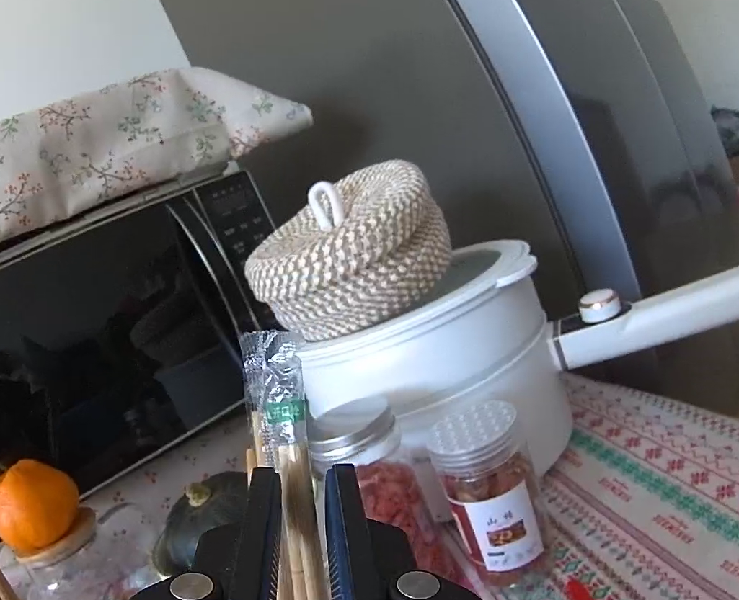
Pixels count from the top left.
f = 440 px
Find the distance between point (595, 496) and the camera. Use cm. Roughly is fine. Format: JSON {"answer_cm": 36}
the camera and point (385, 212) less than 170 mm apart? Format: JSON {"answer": false}
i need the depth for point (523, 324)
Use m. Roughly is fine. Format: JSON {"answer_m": 0.39}
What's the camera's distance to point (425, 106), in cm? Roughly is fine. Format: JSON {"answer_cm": 62}
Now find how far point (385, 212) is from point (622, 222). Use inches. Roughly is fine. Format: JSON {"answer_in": 12}
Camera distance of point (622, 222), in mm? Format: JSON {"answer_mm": 523}
